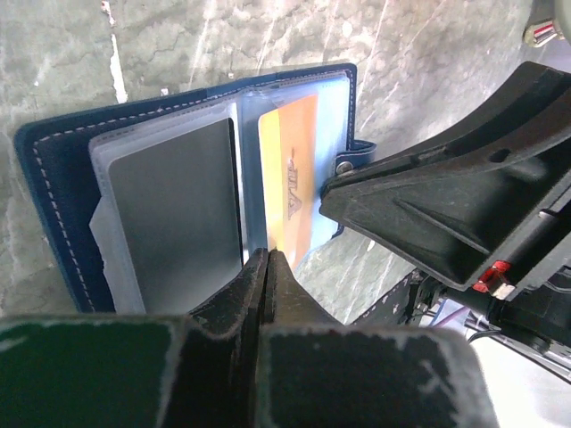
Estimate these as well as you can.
How far ahead of the fingertips, along the gripper's axis, is the tan credit card at pixel (288, 127)? 0.042 metres
